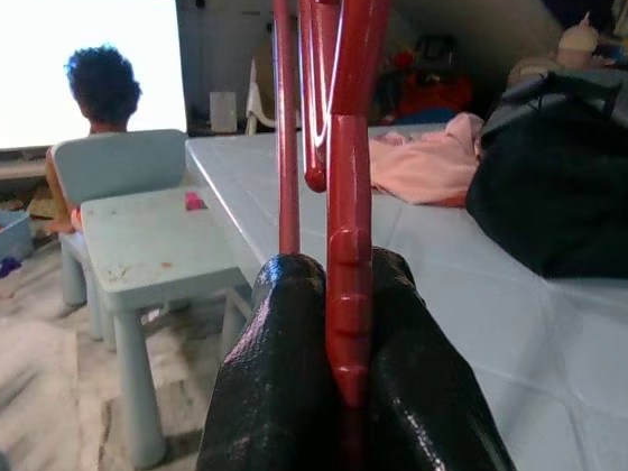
What's the camera's distance to the spot at pixel (x=44, y=367) (meters)? Tell me briefly.
Looking through the camera, the spot at pixel (x=44, y=367) is about 1.288m away.

In this picture, how far from the camera is the person at (x=103, y=86) (meters)? Tell me briefly.
In camera coordinates, the person at (x=103, y=86) has a depth of 1.162m.

From the person at (x=103, y=86), how far is the spot at pixel (x=565, y=221) (meters)? Tell me briefly.
Straight-line distance, the person at (x=103, y=86) to the spot at pixel (x=565, y=221): 1.160m.

Depth of the spot at pixel (x=565, y=221) from the viewer (meters)? Tell me briefly.
In this image, the depth of the spot at pixel (x=565, y=221) is roughly 0.358m.

please estimate depth for the spot at pixel (x=93, y=357)
(Unit: meters) Tell me briefly.
The spot at pixel (x=93, y=357) has a depth from the camera of 1.335m.

